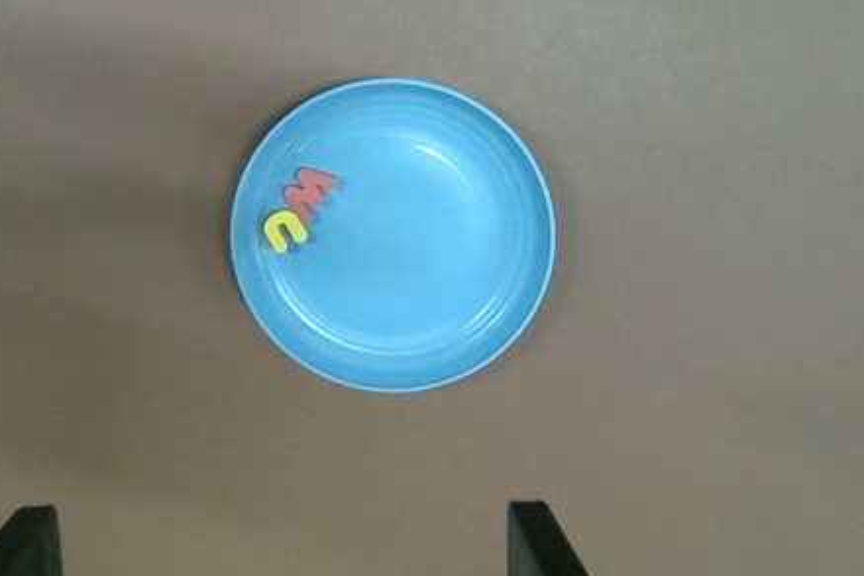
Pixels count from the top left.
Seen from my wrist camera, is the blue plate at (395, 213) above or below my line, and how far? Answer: Up: 3.8cm
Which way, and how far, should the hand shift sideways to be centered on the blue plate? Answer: Right: 5.1cm
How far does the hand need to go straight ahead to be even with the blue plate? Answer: About 32.0cm
